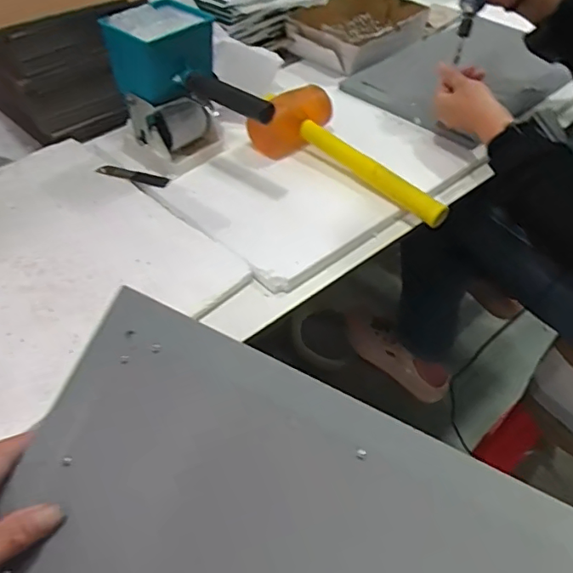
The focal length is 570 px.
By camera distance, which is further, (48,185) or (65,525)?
(48,185)

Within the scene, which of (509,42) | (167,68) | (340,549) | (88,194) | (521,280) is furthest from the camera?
(521,280)

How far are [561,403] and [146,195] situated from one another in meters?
0.758

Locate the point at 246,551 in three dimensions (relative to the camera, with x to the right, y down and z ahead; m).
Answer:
(-0.027, 0.179, 0.383)

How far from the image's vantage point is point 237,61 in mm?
762

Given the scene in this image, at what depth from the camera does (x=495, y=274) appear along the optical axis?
1.149 metres

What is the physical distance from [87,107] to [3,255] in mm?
243

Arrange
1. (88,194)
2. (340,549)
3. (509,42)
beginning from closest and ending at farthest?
(340,549)
(88,194)
(509,42)

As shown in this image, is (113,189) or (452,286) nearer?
(113,189)

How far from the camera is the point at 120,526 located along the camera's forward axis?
0.387 metres

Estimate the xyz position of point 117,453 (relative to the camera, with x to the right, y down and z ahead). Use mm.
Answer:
(-118, 117, 397)

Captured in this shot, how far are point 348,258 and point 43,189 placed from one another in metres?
0.402

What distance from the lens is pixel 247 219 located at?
67.1 cm

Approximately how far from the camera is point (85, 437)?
39.8 centimetres

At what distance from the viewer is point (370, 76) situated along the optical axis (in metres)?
0.929

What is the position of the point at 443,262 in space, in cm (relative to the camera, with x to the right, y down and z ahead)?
(31.1, -4.8, 112.6)

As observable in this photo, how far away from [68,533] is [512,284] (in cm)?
100.6

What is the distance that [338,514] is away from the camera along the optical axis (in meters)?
0.380

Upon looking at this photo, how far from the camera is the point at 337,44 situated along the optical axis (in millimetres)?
883

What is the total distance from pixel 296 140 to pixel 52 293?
0.370 metres

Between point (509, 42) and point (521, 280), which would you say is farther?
point (521, 280)

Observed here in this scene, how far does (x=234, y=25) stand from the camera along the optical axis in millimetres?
864

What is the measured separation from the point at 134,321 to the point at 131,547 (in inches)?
6.08
